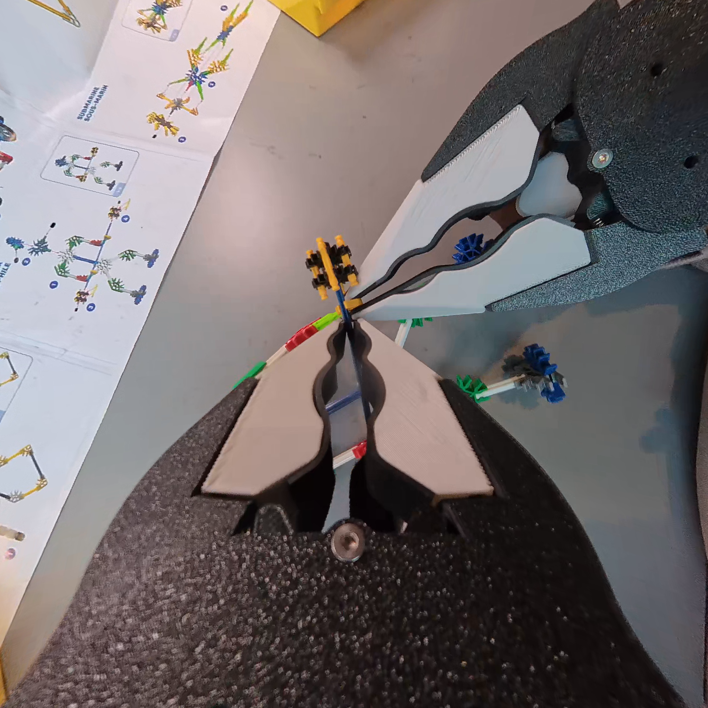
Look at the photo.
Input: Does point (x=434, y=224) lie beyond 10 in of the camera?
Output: No.
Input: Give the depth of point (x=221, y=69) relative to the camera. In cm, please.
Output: 27.0 cm.
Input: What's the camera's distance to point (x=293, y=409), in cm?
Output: 8.5 cm.
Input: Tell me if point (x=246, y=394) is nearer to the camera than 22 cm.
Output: Yes.
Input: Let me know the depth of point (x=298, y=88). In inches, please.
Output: 10.4 in.
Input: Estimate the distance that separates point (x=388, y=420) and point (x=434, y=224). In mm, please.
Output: 90 mm.
